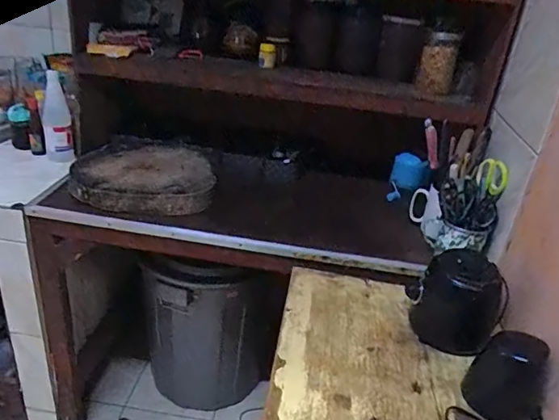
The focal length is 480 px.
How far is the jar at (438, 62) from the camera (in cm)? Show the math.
Endpoints: (445, 31), (430, 93)
Physical size ≈ 16.5 cm
Size in the image = √((445 − 430)² + (93 − 31)²) = 64 px
Distance from the camera = focal length × physical size / size in the image = 480 × 16.5 / 64 = 123.8 cm
